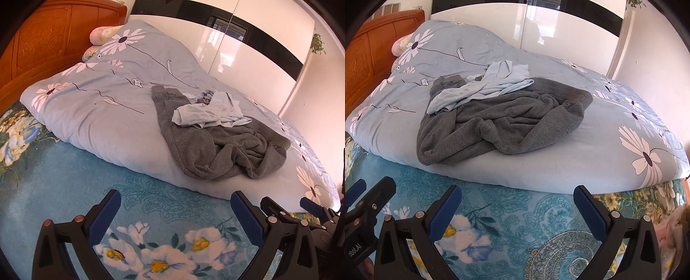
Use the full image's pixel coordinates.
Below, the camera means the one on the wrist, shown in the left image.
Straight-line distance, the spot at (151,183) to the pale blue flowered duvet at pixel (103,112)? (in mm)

178 millimeters

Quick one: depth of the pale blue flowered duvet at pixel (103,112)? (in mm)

244 millimeters

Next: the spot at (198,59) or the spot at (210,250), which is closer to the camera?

the spot at (210,250)

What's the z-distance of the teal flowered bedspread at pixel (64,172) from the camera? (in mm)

181 millimeters

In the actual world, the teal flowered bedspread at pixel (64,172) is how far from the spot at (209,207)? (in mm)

276 millimeters

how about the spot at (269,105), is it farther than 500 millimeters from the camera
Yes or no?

yes

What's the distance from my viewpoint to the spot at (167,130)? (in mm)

257 millimeters

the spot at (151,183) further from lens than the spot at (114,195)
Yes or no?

yes

